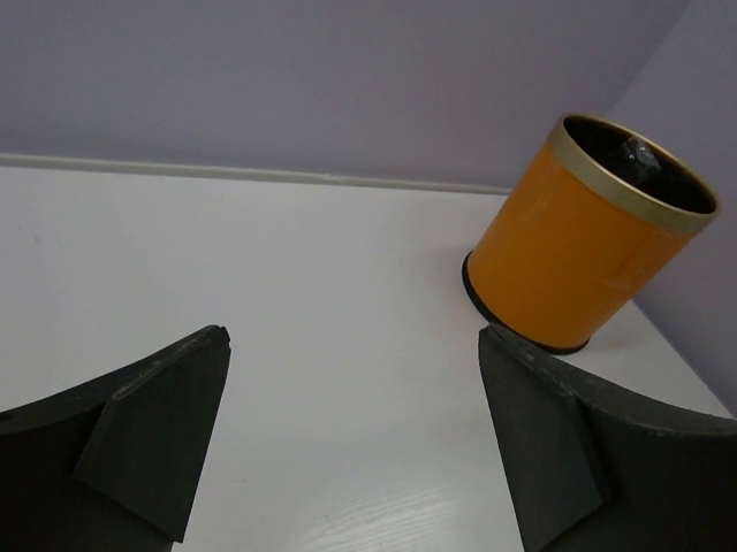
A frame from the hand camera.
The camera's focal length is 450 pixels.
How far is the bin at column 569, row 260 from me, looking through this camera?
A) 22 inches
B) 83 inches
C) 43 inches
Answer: A) 22 inches
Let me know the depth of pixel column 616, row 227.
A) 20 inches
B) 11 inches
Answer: A) 20 inches
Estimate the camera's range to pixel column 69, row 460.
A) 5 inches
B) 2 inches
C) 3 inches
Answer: C) 3 inches
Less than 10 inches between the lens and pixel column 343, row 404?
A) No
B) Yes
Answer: A) No
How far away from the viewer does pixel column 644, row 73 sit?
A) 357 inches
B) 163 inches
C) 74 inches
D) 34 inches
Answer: D) 34 inches
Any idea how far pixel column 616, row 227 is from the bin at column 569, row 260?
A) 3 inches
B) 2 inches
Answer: A) 3 inches
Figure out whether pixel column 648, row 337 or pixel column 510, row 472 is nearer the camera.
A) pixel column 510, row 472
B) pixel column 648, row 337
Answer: A) pixel column 510, row 472
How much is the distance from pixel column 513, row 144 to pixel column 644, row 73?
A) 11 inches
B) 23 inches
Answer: A) 11 inches
